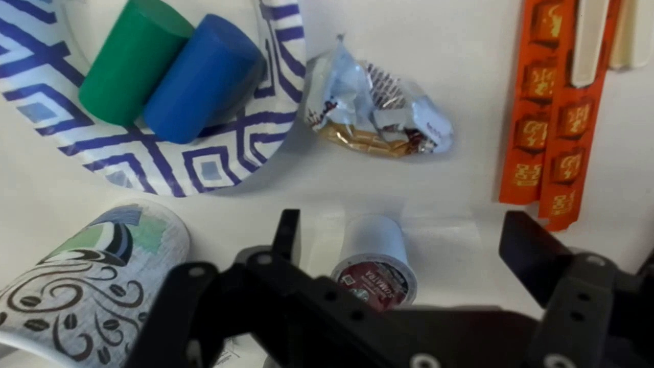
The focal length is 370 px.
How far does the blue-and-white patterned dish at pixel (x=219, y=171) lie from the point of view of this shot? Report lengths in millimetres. 191 mm
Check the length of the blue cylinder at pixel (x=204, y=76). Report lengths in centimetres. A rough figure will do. 7 cm
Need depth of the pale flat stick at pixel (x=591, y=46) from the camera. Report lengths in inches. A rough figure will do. 6 in
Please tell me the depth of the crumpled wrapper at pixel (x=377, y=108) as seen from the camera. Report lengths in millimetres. 183 mm
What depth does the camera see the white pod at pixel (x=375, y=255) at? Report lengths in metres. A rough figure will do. 0.20 m
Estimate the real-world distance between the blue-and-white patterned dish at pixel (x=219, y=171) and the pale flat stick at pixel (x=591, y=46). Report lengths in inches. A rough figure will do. 7 in
